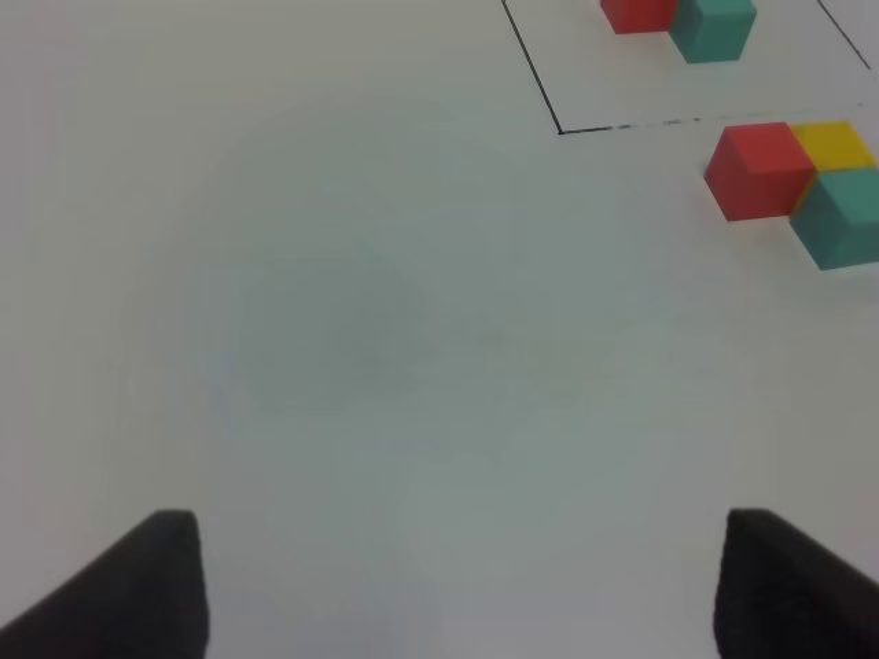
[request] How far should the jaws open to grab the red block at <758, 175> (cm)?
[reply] 6.1
